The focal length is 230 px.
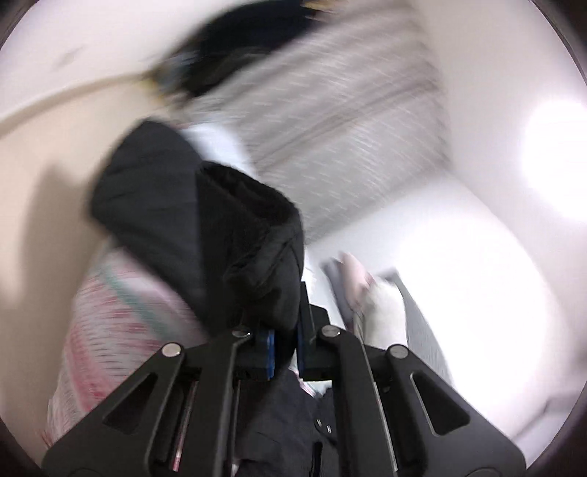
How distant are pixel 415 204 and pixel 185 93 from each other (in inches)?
110.03

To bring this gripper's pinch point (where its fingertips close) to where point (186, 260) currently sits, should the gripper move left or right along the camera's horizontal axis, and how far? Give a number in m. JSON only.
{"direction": "left", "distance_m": 0.133}

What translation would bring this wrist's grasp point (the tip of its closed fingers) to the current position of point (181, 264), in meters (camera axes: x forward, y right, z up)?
(0.141, -0.138, -0.007)

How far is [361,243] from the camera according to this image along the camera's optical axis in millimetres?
2562

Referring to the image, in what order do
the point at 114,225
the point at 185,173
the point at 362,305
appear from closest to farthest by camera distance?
the point at 114,225 < the point at 185,173 < the point at 362,305

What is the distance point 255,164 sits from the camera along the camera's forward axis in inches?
80.86

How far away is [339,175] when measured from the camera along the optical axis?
2.324 metres

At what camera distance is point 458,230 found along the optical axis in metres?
2.048

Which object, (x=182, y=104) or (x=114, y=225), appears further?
(x=182, y=104)

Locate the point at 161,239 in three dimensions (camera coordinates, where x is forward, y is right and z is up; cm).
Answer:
(27.3, -16.9, -0.9)

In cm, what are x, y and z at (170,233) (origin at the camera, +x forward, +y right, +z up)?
(28.5, -16.1, -0.2)

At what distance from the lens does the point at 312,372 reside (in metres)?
0.070

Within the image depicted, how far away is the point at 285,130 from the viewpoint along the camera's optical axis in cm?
190.7

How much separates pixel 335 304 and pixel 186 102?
2.009 meters

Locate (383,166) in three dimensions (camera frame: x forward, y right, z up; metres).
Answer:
(2.346, 1.107, 0.755)

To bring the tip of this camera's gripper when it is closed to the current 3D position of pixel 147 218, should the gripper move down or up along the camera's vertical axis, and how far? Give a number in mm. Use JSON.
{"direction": "up", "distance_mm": 54}

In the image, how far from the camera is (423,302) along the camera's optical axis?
5.953 ft

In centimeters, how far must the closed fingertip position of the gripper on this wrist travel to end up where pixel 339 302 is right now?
163.1

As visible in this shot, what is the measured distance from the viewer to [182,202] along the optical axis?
32.3 centimetres

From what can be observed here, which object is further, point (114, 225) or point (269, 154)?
point (269, 154)

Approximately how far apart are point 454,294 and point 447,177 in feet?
5.619

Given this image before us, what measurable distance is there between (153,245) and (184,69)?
1.622 meters

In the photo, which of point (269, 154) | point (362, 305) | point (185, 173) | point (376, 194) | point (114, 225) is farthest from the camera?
point (376, 194)

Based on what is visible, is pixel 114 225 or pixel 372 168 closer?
pixel 114 225

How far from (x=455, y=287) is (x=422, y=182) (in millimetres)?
1512

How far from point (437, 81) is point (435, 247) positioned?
6.175ft

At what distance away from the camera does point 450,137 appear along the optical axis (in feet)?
6.734
